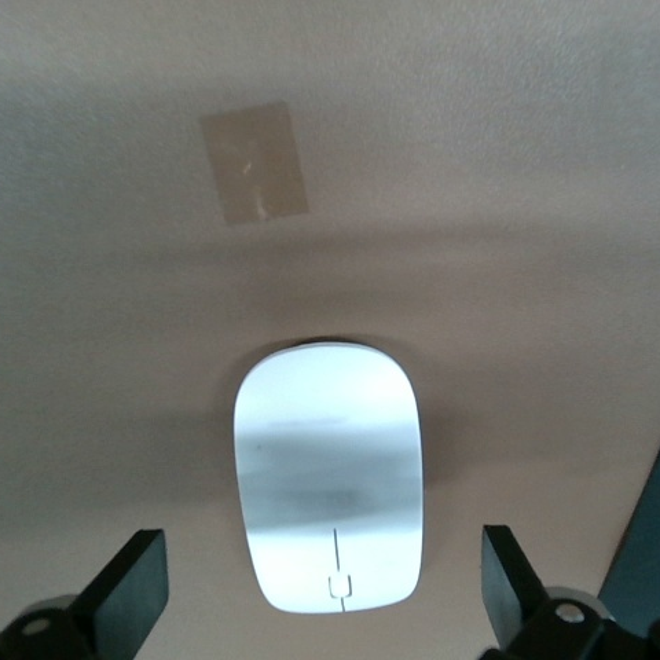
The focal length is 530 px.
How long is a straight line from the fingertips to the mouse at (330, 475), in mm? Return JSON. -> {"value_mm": 19}
